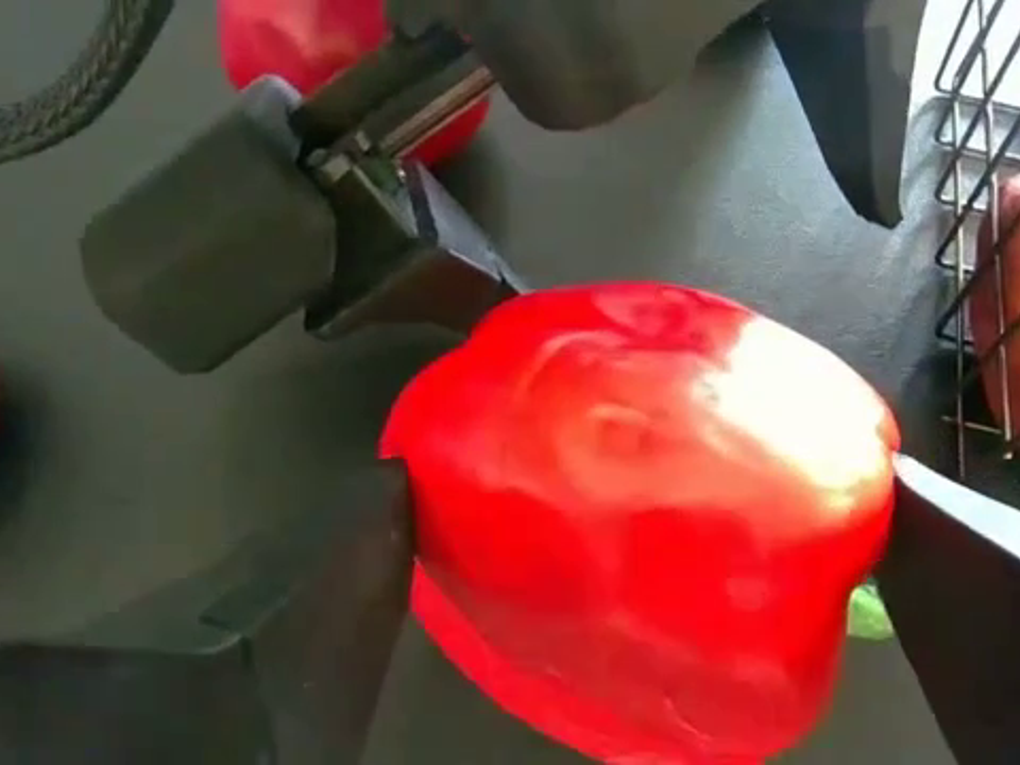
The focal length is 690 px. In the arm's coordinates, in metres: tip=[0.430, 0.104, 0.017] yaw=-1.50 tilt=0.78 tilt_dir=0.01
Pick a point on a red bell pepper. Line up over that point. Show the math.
Red bell pepper: pixel (638, 511)
Spot straight below the gripper: (662, 502)
Error right in the picture ~ -0.008 m
Error up in the picture ~ -0.007 m
Picture right, in the arm's axes = (cos(yaw), sin(yaw)) = (cos(-1.50), sin(-1.50)) = (0.071, -0.997)
Picture up, in the arm's axes = (-sin(yaw), cos(yaw)) = (0.997, 0.071)
Move = error right * picture right + error up * picture up = -0.008 * (0.071, -0.997) + (-0.007) * (0.997, 0.071) = (-0.008, 0.007) m
Goal = tip + move = (0.430, 0.104) + (-0.008, 0.007) = (0.422, 0.111) m
Distance to move = sqrt((-0.008)**2 + 0.007**2) = 0.011 m
Lined up to begin with (within 0.02 m)? 0.011 < 0.02, so yes
